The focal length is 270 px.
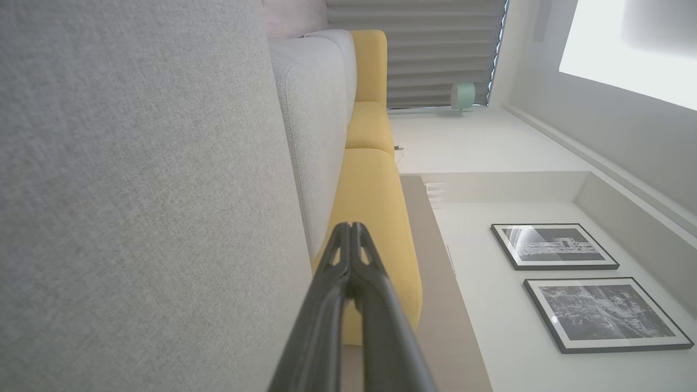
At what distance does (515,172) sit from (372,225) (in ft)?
5.084

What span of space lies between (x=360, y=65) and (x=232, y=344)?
2.868 meters

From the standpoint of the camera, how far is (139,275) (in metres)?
0.141

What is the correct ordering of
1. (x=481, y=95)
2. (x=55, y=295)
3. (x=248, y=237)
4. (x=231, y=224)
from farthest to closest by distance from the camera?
1. (x=481, y=95)
2. (x=248, y=237)
3. (x=231, y=224)
4. (x=55, y=295)

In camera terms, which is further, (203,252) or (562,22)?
(562,22)

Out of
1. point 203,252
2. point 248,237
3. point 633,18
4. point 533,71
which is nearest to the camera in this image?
point 203,252

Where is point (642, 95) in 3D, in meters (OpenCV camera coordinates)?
(2.085, -0.801, 1.763)

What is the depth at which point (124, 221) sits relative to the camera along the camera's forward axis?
0.133 meters

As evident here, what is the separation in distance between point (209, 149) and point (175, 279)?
3.75 inches

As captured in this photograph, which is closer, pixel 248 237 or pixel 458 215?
pixel 248 237

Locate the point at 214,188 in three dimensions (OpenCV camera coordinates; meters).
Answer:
(-0.104, -0.015, 0.205)

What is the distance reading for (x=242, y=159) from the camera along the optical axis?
24.8cm

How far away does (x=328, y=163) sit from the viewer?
82.0 cm

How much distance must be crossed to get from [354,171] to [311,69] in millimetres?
764

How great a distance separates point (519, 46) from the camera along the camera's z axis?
3.066 m

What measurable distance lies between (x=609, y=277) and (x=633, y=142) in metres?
1.129

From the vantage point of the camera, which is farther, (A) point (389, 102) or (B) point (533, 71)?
(A) point (389, 102)

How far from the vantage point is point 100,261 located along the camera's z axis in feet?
0.398

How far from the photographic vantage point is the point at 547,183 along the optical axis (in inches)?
78.97

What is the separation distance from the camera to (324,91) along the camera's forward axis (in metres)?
0.793

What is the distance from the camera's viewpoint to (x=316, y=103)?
68.6cm

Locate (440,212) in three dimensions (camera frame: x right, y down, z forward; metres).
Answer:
(0.705, 0.031, 2.053)

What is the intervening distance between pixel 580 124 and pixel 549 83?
670 millimetres
